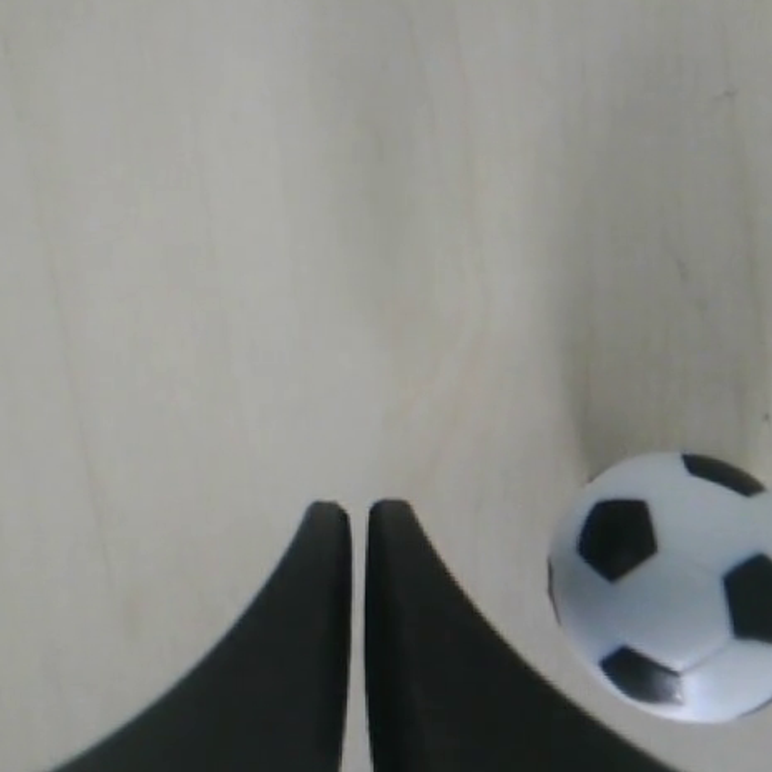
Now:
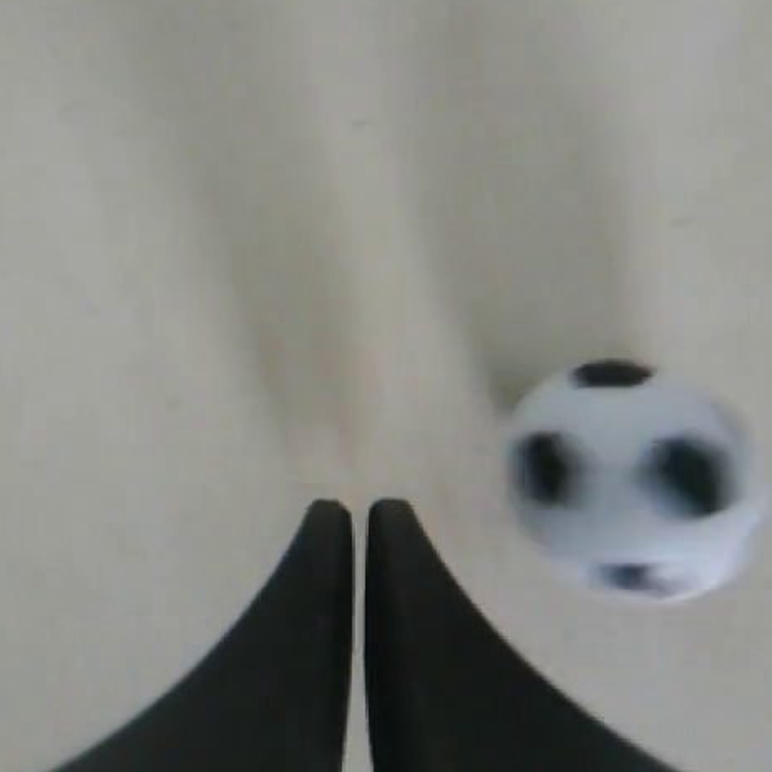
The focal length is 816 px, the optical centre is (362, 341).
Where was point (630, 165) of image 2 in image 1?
out of view
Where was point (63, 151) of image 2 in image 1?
[714, 137]
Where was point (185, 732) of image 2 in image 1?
on the gripper
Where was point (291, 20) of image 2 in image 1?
out of view
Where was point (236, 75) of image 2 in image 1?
out of view
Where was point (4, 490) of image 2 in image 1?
[554, 450]
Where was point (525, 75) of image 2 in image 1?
out of view
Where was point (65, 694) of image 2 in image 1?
[556, 659]
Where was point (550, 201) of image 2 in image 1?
out of view
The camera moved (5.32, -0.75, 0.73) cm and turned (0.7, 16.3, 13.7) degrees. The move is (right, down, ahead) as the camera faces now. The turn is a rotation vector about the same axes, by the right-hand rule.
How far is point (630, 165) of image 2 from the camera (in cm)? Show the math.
Same point in image 1: out of view, so can't triangulate
Depth ≈ 12.9 cm
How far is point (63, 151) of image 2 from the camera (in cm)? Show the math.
Same point in image 1: (714, 137)
Lens distortion: small
Without the rotation = (714, 137) rotated by (-0.7, -16.3, -13.7) degrees = (413, 115)
Parallax in x = 413 − 63 = 350 px
Pixels from centre = 413 − 362 = 51 px
Depth = (focal length × move right − pixels from centre × move ahead) / parallax = (816 × 5.32 − 51 × 0.73) / 350 = (4341.12 − 37.23) / 350 = 4303.89 / 350 = 12.3 cm
